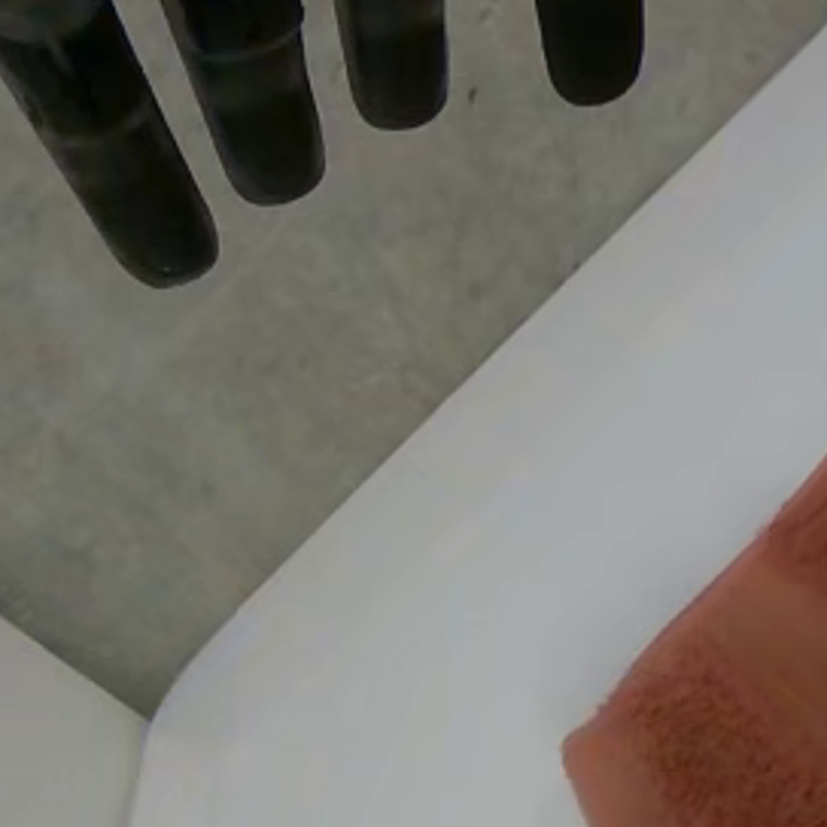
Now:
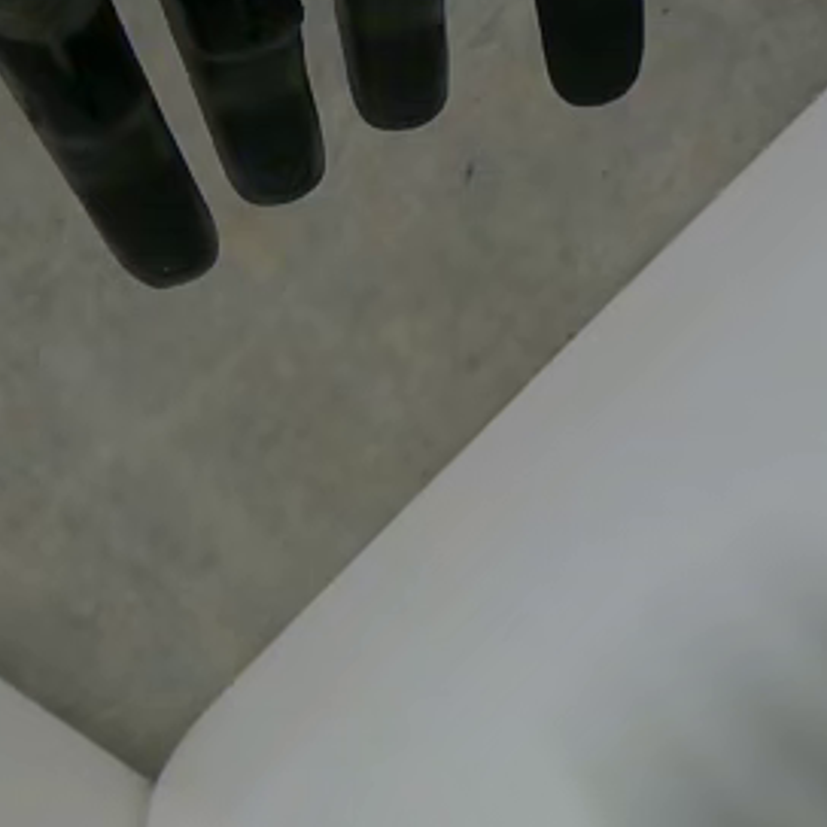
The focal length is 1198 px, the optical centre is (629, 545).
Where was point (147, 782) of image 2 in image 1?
[143, 720]
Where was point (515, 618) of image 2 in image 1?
[518, 547]
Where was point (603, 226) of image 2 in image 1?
[610, 151]
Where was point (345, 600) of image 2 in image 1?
[344, 534]
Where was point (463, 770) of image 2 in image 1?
[464, 699]
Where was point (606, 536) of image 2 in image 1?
[613, 462]
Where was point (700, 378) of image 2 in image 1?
[711, 301]
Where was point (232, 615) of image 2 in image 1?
[229, 550]
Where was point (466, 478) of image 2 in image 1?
[468, 410]
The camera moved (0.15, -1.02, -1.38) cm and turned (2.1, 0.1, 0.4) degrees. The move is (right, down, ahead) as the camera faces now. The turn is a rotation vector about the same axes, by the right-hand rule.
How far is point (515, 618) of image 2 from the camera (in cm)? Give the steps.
Match in image 1: (518, 547)
Lens distortion: small
With the camera's turn undone = (518, 547) rotated by (-2.1, -0.1, -0.4) degrees = (516, 592)
Shift in y = 592 - 618 = -26 px
Pixels from centre = 592 - 545 = 47 px
Depth = (focal length * move down - pixels from centre * move ahead) / shift = (1198 * (-1.02) - 47 * (-1.38)) / (-26) = (-1221.96 - (-64.86)) / (-26) = -1157.1 / (-26) = 44.5 cm
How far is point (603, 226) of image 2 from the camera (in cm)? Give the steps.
Match in image 1: (610, 151)
Lens distortion: small
With the camera's turn undone = (610, 151) rotated by (-2.1, -0.1, -0.4) degrees = (606, 199)
Shift in y = 199 - 226 = -27 px
Pixels from centre = 199 - 545 = -346 px
Depth = (focal length * move down - pixels from centre * move ahead) / shift = (1198 * (-1.02) - (-346) * (-1.38)) / (-27) = (-1221.96 - 477.48) / (-27) = -1699.44 / (-27) = 62.9 cm
